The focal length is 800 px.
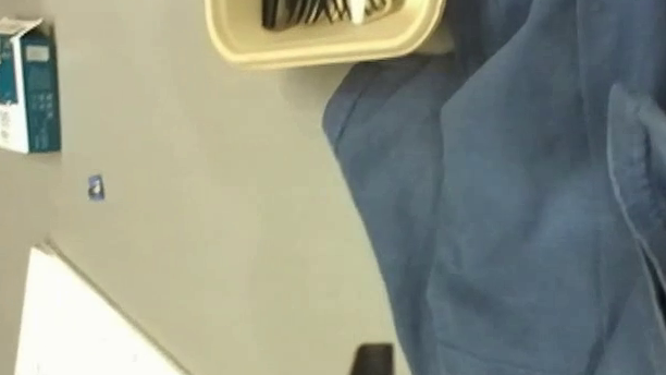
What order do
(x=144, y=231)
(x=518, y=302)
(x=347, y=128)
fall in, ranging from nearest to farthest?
1. (x=518, y=302)
2. (x=347, y=128)
3. (x=144, y=231)

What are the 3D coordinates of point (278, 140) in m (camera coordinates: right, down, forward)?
(-0.031, -0.027, 0.491)

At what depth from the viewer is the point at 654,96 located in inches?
12.31

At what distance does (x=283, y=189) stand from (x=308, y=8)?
0.11 metres

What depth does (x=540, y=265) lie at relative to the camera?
0.36m

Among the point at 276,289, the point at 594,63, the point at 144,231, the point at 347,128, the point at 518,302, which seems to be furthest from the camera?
the point at 144,231

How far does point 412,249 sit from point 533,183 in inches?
3.46

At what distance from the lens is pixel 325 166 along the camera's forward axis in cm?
46.4

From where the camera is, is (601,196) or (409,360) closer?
(601,196)

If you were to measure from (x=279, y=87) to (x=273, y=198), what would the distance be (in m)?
0.07

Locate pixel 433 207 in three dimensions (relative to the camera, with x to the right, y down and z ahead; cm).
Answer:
(5.2, 1.0, 41.0)

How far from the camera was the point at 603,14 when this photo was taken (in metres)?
0.32

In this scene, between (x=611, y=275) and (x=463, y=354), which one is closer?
(x=611, y=275)

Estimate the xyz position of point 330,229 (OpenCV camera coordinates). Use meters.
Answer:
(-0.001, 0.025, 0.468)

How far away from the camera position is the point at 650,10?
310mm

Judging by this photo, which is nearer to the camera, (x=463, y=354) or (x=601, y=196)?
(x=601, y=196)

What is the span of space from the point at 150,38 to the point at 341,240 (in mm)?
206

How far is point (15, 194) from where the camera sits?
2.413 feet

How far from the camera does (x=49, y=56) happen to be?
0.66 meters

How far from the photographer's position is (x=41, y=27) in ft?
2.14

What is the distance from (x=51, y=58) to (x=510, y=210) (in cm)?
42.6

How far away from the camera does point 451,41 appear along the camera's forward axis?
0.38m

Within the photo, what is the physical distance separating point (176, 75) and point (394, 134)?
19.8cm
